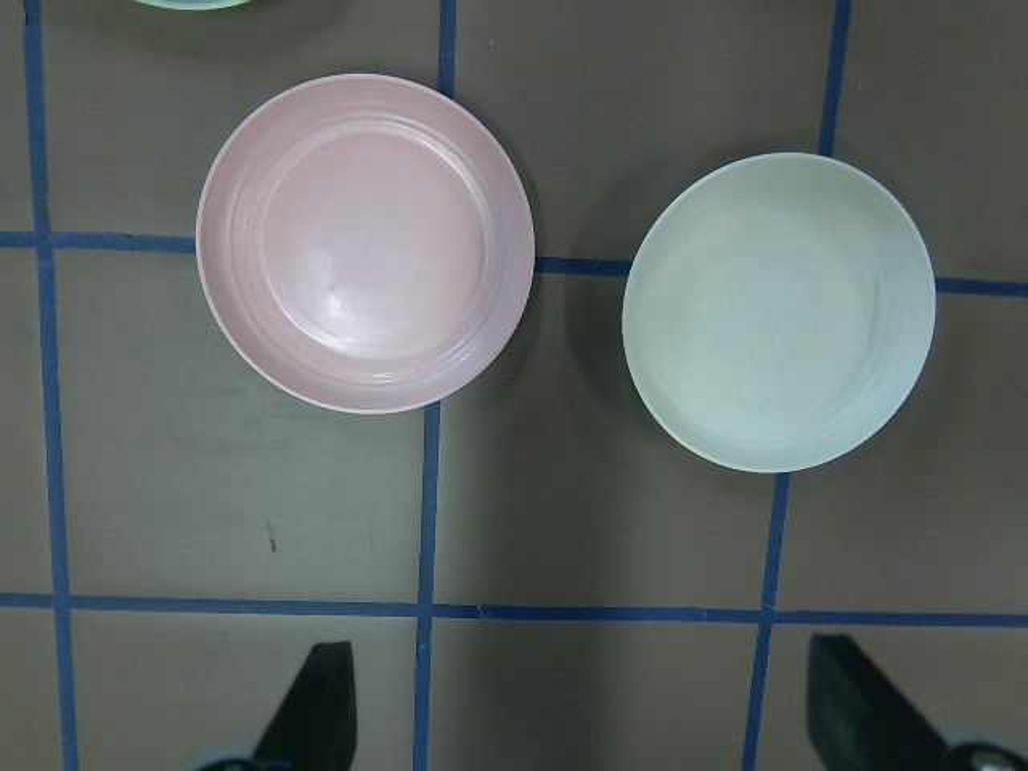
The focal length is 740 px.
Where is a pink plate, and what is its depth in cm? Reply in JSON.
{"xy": [365, 241], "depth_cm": 47.0}
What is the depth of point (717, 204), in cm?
46.8
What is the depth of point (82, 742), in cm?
52.3
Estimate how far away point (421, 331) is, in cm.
48.2
